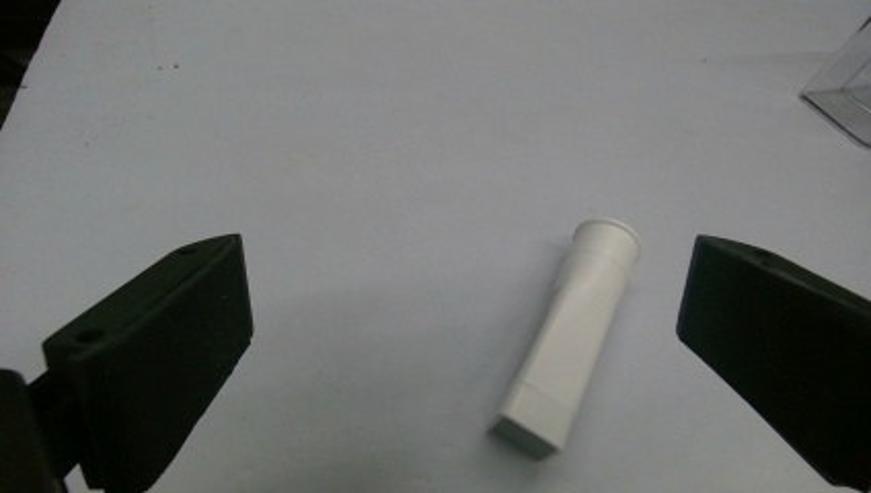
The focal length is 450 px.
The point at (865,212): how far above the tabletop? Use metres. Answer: 0.000
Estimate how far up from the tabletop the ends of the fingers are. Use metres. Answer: 0.059
